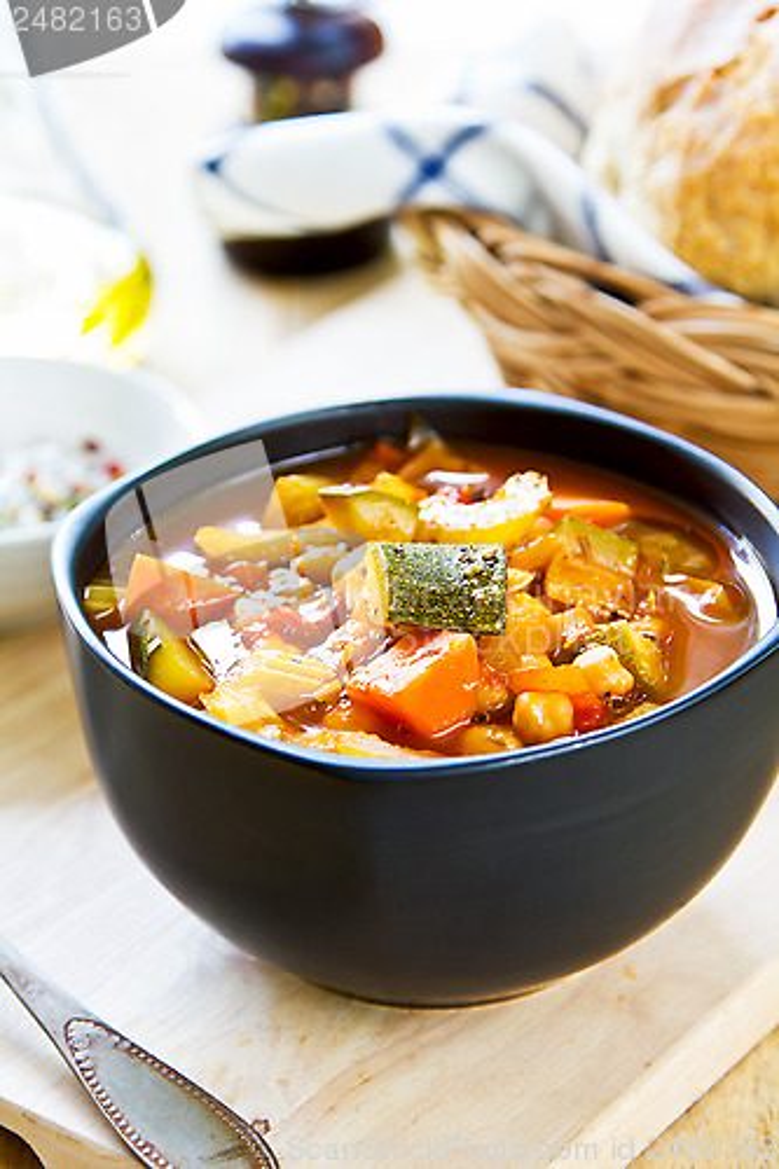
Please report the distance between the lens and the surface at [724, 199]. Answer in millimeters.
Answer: Roughly 554 mm
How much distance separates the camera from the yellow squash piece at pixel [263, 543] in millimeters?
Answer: Roughly 457 mm
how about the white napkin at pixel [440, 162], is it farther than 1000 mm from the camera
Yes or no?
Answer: No
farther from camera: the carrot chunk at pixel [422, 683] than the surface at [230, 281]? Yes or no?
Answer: No
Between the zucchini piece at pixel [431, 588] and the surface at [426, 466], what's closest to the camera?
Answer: The zucchini piece at pixel [431, 588]
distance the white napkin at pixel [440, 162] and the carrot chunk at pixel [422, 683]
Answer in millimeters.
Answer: Roughly 240 mm
